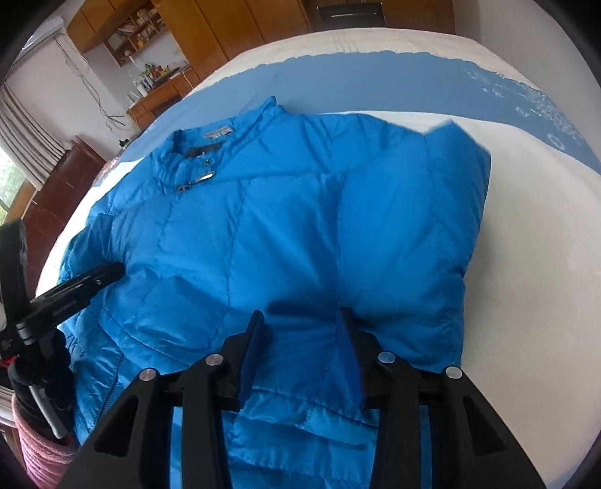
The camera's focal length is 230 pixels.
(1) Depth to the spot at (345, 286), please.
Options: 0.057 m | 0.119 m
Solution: 0.119 m
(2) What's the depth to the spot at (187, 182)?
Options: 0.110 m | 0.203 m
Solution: 0.203 m
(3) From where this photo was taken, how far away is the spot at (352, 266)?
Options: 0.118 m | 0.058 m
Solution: 0.118 m
